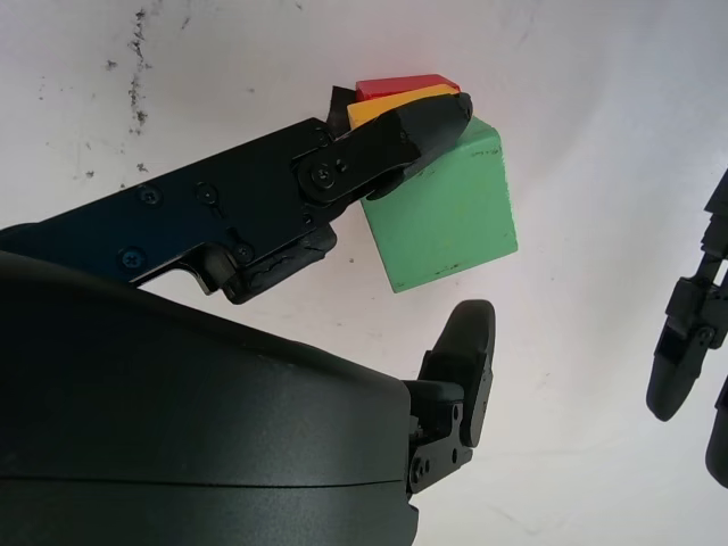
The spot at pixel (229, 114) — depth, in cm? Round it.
26 centimeters
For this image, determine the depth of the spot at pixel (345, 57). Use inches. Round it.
10 inches
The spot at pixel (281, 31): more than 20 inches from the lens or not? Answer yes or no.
no
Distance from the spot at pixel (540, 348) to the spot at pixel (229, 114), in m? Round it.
0.30 meters
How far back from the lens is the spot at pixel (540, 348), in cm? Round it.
38 centimeters
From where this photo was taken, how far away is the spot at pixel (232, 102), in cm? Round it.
25 centimeters
